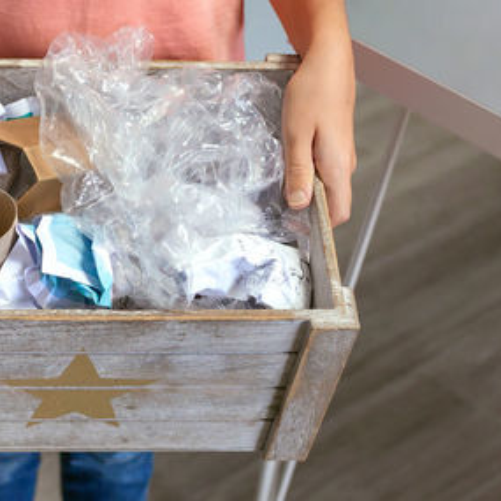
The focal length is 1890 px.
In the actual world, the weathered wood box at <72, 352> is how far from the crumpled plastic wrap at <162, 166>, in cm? 19.2 cm
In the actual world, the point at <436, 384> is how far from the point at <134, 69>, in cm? 106.3 cm
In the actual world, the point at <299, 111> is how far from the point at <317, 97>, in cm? 1.5 cm
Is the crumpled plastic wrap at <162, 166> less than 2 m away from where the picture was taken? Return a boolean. true
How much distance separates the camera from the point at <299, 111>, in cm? 129.3 cm
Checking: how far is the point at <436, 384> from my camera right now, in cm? 228.7 cm
